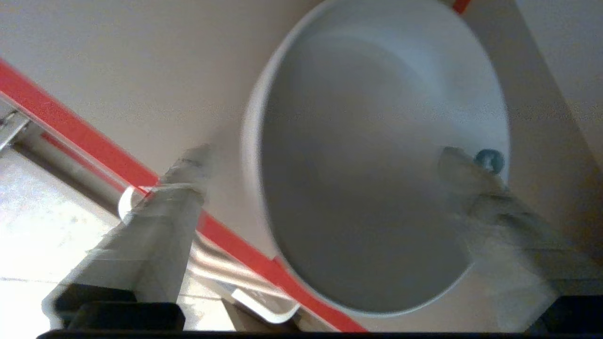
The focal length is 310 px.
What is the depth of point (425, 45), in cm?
13.2
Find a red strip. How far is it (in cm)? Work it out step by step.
Pixel: (38, 105)
Edges: (63, 140), (80, 118)
Apparent size = √((80 - 63)² + (140 - 118)²) = 28 px
Real size ≈ 1.1 cm
Distance from the camera = focal length · real size / apparent size = 310 · 1.1 / 28 = 12.2 cm
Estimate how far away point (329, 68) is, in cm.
13.4
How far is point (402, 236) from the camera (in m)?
0.134
